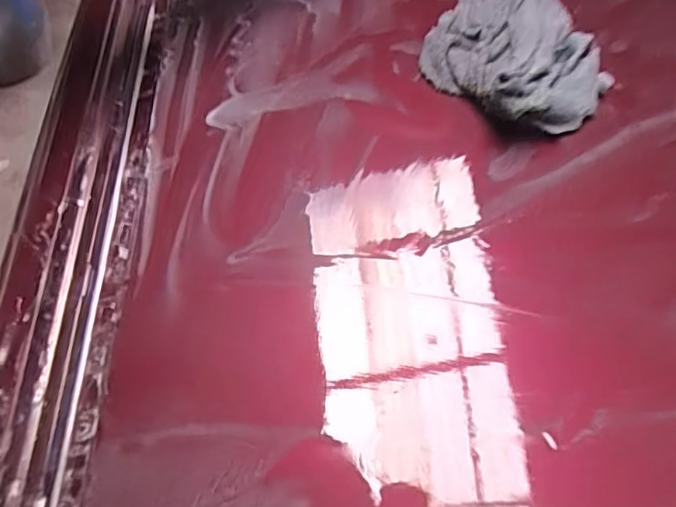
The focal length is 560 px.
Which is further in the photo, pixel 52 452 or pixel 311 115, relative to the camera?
pixel 311 115

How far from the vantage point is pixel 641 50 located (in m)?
0.341

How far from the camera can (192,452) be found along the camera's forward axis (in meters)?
0.260

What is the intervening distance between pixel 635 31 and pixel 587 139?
0.094 metres

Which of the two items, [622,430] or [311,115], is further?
[311,115]

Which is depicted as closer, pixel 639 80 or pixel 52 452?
pixel 52 452

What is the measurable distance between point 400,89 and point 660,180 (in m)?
0.155

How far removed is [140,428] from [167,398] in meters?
0.018

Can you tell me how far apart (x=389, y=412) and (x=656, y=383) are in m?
0.124

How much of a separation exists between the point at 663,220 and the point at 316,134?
19.4 cm

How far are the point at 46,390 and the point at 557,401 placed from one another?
0.840 ft

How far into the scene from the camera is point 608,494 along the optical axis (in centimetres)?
23.7

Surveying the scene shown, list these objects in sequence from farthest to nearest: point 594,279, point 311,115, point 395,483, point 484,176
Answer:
point 311,115
point 484,176
point 594,279
point 395,483

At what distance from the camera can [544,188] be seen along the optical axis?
0.299m

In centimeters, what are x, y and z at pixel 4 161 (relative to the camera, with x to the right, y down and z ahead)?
(-136.8, -37.6, 236.8)

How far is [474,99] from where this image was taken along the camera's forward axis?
321 millimetres

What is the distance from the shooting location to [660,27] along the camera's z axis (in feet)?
1.131

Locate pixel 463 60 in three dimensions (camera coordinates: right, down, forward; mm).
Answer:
(74, -113, 329)

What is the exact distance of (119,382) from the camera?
0.287 meters

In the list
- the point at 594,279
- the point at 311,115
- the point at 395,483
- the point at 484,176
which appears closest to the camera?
the point at 395,483

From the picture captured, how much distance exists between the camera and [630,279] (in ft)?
0.886

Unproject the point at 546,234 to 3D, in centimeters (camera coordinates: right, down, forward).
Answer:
(10.5, -0.9, 28.1)

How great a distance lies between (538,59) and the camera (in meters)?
0.306
